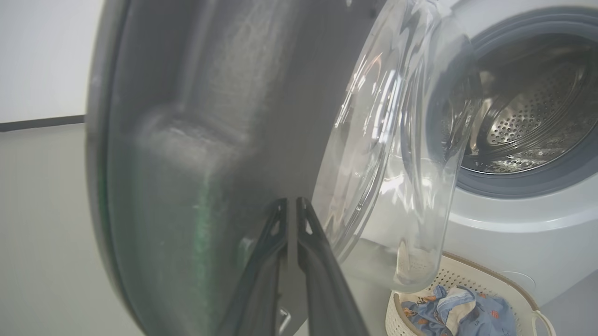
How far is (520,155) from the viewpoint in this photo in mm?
673

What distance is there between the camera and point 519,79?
0.608 metres

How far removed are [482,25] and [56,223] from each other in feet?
4.006

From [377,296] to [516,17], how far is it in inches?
24.73

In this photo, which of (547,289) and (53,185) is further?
(53,185)

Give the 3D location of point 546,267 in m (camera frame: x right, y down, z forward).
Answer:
(0.573, 0.203, 0.500)

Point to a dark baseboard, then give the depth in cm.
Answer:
(42, 122), 124.9 cm

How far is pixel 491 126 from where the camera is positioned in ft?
2.278

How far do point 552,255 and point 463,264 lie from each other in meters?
0.178

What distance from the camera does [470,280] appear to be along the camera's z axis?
1.831 feet

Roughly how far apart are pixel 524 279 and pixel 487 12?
0.604 metres

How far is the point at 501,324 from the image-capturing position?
48.1cm

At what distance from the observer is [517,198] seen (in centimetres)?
46.9

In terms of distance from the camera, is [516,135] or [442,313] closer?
[442,313]

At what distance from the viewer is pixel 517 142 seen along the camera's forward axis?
2.232 ft

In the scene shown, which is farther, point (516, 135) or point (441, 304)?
point (516, 135)

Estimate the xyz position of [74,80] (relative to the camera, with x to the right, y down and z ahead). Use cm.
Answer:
(-118.6, -52.9, 116.0)

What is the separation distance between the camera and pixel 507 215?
0.496 m
